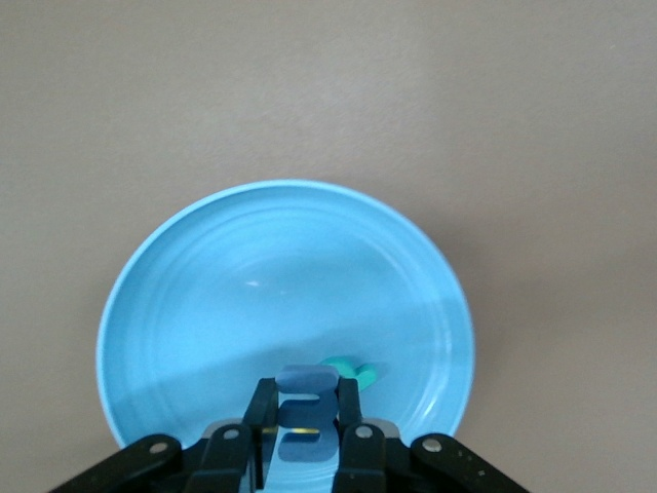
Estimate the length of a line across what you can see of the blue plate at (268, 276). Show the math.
True span ≈ 18.7 cm
Edge pixels: (103, 315), (467, 310)
Apparent span = √((467 - 103)² + (315 - 310)²) = 364 px
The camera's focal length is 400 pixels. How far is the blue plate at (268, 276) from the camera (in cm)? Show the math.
Depth = focal length × true span / apparent span = 400 × 18.7 / 364 = 20.5 cm
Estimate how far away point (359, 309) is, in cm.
23.0
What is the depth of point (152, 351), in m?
0.218
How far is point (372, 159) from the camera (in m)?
0.226
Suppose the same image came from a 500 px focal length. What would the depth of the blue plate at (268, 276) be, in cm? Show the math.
Depth = focal length × true span / apparent span = 500 × 18.7 / 364 = 25.7 cm
